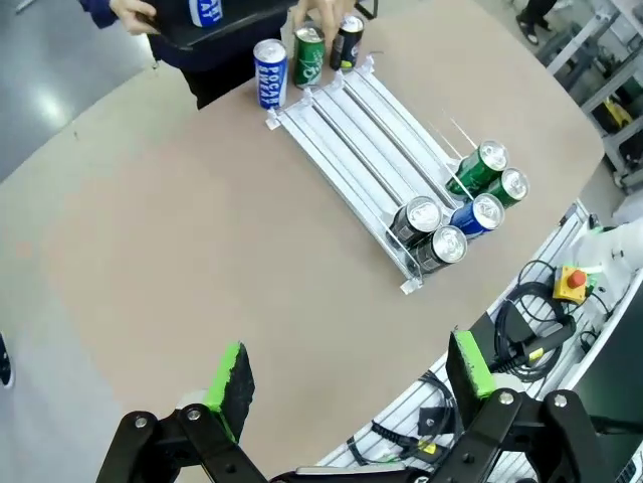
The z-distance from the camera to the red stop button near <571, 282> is 69cm.
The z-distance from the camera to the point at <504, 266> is 61cm.
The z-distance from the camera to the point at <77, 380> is 122cm.
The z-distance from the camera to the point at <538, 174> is 66cm.
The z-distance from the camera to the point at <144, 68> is 160cm.
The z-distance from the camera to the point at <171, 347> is 51cm.
